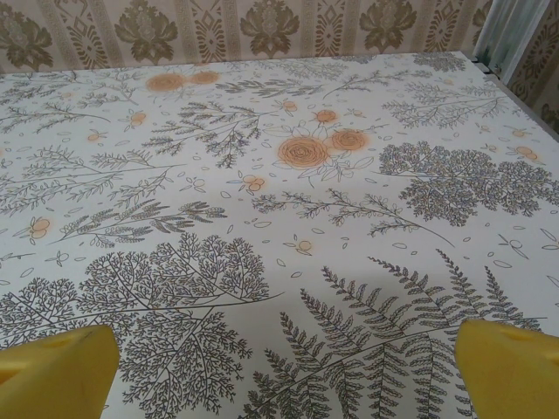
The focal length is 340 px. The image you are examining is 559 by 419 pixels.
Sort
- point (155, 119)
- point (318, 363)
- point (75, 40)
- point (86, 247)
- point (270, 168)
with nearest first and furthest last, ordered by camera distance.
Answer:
point (318, 363) → point (86, 247) → point (270, 168) → point (155, 119) → point (75, 40)

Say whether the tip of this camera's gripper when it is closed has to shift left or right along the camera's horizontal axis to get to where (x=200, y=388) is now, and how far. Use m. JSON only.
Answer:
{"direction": "left", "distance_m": 0.039}

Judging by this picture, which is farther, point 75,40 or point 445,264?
point 75,40

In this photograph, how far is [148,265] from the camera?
0.667ft

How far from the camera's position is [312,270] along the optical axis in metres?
0.20

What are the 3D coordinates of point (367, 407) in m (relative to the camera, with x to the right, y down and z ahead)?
(0.038, 0.089, 0.152)

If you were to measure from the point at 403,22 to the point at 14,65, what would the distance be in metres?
0.47

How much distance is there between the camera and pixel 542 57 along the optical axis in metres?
0.38

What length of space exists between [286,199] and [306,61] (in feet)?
0.72

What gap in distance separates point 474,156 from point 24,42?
486 millimetres

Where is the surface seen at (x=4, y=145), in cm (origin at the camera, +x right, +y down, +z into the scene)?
(-23.4, -5.4, 28.5)

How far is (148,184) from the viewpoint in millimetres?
251

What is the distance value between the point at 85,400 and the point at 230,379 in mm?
91

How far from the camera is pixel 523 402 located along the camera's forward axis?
0.227ft

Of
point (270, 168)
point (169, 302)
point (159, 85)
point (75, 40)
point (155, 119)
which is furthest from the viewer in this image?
point (75, 40)

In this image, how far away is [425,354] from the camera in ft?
0.55

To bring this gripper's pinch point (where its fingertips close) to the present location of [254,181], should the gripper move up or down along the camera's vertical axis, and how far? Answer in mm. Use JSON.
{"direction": "up", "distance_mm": 56}

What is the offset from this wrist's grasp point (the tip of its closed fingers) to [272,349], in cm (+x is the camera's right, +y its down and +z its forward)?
(-0.6, 3.4, 7.6)

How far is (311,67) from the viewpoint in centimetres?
37.5

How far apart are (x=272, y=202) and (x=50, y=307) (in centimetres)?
14.4

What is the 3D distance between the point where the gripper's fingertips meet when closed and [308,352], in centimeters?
8.4

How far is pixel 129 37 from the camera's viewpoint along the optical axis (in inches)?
15.48

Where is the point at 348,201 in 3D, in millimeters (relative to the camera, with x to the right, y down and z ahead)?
(46, -6, 238)

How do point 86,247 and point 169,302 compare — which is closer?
point 169,302

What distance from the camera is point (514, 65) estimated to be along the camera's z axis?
417mm

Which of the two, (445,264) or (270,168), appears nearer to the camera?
(445,264)

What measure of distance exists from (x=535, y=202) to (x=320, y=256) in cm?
16.1
